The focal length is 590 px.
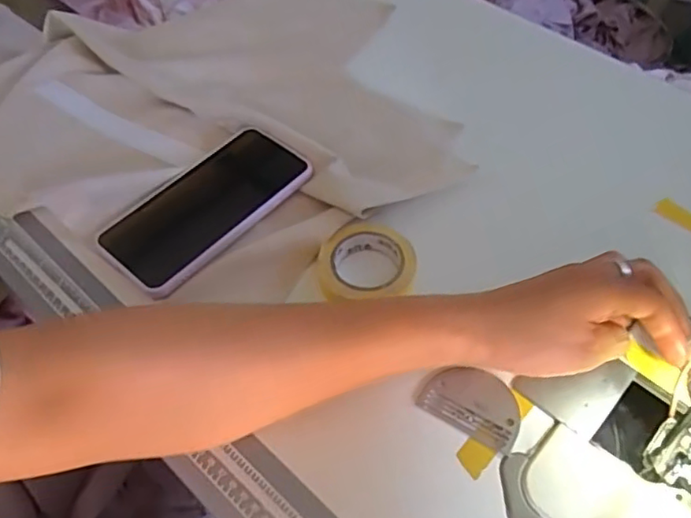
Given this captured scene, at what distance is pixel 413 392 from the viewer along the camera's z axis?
1.219ft

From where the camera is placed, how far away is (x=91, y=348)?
0.32 metres

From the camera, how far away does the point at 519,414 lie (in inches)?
14.22

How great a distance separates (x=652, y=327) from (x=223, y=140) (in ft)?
1.16

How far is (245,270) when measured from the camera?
428mm

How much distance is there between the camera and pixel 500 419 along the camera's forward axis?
35.8cm

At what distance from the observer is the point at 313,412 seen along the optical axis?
368 millimetres

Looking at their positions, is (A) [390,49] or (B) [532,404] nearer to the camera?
(B) [532,404]

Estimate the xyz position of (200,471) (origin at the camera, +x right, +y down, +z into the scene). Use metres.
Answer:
(-0.088, 0.130, 0.363)

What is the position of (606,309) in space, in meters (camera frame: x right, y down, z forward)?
(0.148, 0.029, 0.330)

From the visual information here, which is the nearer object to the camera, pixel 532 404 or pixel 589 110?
pixel 532 404

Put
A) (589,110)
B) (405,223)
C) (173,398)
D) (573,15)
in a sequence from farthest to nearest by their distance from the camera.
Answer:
(573,15), (589,110), (405,223), (173,398)

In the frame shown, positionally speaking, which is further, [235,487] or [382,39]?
[382,39]

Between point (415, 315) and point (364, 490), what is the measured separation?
0.11 meters

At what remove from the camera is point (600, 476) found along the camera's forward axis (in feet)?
1.11

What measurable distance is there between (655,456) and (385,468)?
16.1cm

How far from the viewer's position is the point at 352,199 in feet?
1.48

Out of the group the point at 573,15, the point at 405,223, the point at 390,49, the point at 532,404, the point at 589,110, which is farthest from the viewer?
the point at 573,15

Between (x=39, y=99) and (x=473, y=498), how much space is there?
1.569ft

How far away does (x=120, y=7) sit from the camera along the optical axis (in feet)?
3.60

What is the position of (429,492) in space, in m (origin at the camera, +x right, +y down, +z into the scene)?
(0.049, 0.136, 0.340)

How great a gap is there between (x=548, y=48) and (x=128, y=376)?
52.6 cm

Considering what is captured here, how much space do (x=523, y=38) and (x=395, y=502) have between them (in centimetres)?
49.8
